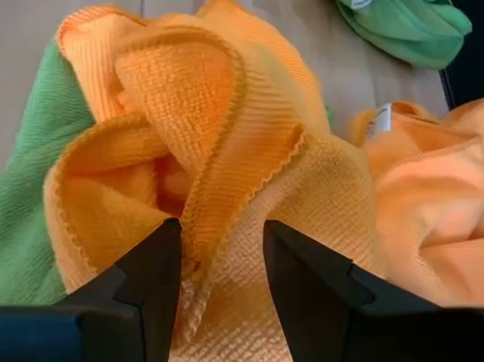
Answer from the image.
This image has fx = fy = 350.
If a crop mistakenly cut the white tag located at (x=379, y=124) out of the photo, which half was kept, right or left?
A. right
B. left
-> B
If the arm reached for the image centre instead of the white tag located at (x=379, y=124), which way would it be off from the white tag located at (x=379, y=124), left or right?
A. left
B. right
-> A
